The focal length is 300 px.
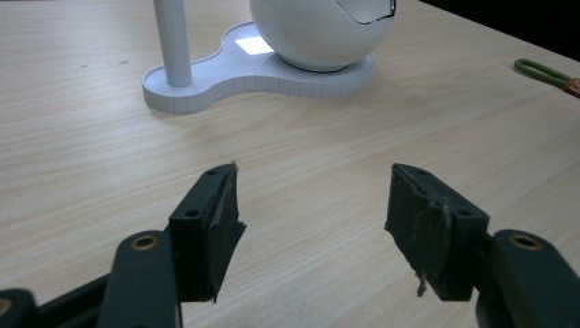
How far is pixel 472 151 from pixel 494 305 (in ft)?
0.71

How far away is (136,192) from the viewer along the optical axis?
172 millimetres

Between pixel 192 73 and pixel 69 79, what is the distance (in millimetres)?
102

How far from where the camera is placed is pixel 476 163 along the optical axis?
0.23 meters

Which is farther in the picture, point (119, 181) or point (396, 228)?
point (119, 181)

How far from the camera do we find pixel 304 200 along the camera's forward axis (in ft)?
0.60

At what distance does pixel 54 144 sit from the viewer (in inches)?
7.54

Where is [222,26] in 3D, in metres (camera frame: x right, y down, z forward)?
(-0.087, -0.178, 0.382)

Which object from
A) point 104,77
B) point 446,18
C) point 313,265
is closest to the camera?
point 313,265

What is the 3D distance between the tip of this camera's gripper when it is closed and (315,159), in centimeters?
10.1

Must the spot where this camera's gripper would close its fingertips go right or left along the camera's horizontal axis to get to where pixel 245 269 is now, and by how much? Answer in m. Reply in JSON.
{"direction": "left", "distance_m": 0.031}

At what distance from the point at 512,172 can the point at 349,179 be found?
0.14 m

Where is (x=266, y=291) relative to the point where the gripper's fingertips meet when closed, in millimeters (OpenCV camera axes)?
(-21, 52, 25)

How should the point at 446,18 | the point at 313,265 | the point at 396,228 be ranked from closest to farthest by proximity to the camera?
the point at 396,228
the point at 313,265
the point at 446,18

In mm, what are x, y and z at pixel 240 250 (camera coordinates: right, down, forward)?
(-26, 45, 153)

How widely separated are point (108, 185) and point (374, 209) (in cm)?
16.0

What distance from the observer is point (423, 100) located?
303mm

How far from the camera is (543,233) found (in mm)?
190

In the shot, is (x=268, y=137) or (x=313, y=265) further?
(x=268, y=137)

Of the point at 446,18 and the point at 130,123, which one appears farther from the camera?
the point at 446,18

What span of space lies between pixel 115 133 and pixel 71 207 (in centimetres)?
6.6

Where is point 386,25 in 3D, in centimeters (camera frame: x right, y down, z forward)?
(8.2, -11.9, 25.2)

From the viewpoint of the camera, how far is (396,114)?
27.6cm

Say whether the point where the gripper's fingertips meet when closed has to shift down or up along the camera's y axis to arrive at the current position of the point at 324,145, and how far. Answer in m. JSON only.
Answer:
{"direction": "up", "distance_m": 0.022}

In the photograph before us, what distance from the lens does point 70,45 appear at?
0.962ft

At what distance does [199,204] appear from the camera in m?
0.07

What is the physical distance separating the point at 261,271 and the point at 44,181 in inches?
5.36
